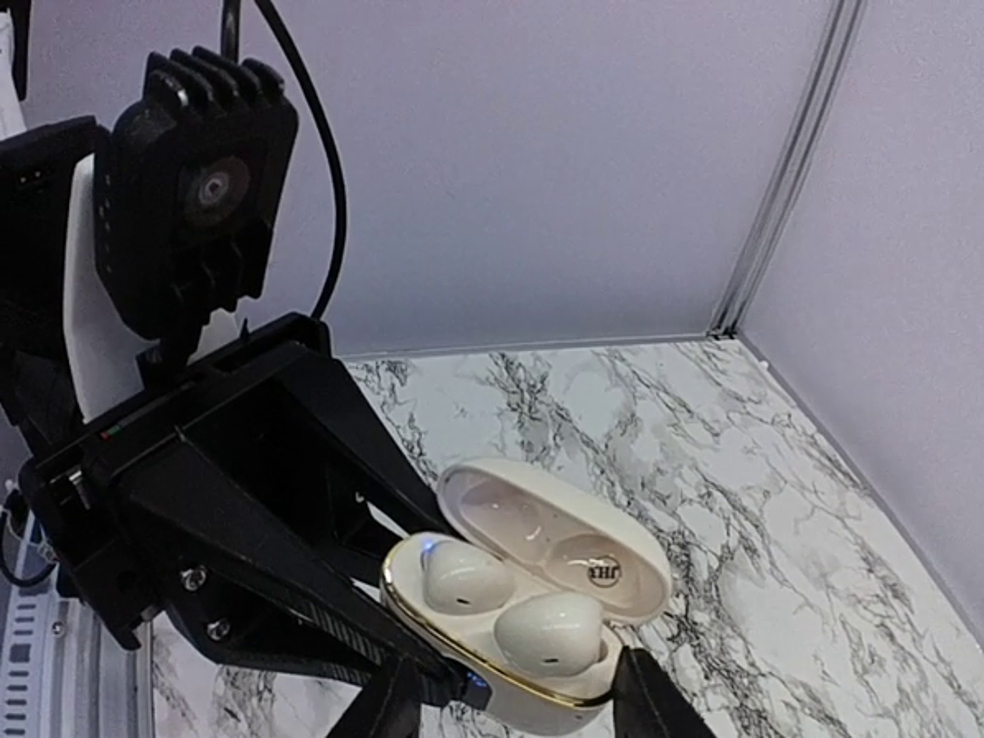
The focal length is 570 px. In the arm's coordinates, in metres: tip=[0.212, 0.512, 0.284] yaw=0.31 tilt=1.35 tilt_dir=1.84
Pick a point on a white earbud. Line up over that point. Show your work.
White earbud: at (548, 635)
Spot straight below the gripper: (519, 678)
Offset right in the image: about 0.003 m
Offset up in the image: about 0.004 m
Image right, in the arm's axes = (cos(yaw), sin(yaw)) = (cos(0.31), sin(0.31)) = (0.952, 0.305)
Image up, in the arm's axes = (-sin(yaw), cos(yaw)) = (-0.305, 0.952)
Move = offset right * image right + offset up * image up = 0.003 * (0.952, 0.305) + 0.004 * (-0.305, 0.952) = (0.002, 0.005) m
Goal = tip + move = (0.212, 0.512) + (0.002, 0.005) = (0.214, 0.517) m
Distance to move = sqrt(0.002^2 + 0.005^2) = 0.005 m
Lined up to begin with (within 0.02 m)? 0.005 < 0.02, so yes
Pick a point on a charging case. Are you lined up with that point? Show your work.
Charging case: at (562, 539)
Spot straight below the gripper: (519, 678)
Offset right in the image: about 0.008 m
Offset up in the image: about 0.027 m
Image right, in the arm's axes = (cos(yaw), sin(yaw)) = (cos(0.31), sin(0.31)) = (0.952, 0.305)
Image up, in the arm's axes = (-sin(yaw), cos(yaw)) = (-0.305, 0.952)
Move = offset right * image right + offset up * image up = 0.008 * (0.952, 0.305) + 0.027 * (-0.305, 0.952) = (-0.001, 0.028) m
Goal = tip + move = (0.212, 0.512) + (-0.001, 0.028) = (0.211, 0.540) m
Distance to move = sqrt((-0.001)^2 + 0.028^2) = 0.028 m
Lined up (within 0.02 m)? 0.028 >= 0.02, so no
